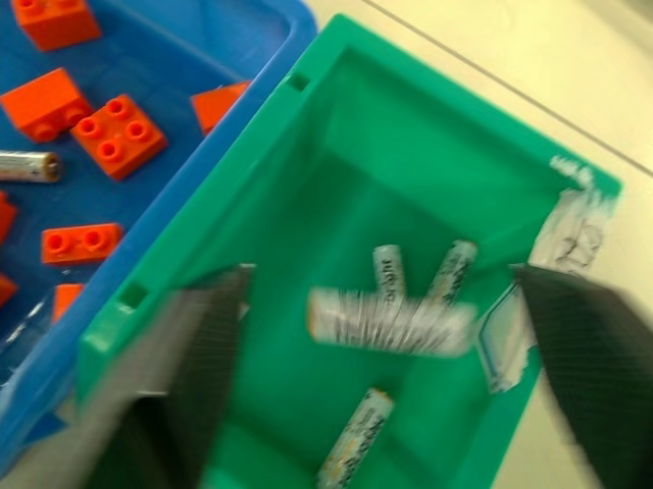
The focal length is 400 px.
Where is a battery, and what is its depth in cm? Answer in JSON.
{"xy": [35, 167], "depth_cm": 18.4}
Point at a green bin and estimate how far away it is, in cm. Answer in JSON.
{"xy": [368, 152], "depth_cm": 20.0}
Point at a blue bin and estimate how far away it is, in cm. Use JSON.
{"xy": [164, 51], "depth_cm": 21.5}
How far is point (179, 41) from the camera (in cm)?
21.7
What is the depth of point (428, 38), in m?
0.243
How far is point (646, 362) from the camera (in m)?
0.061
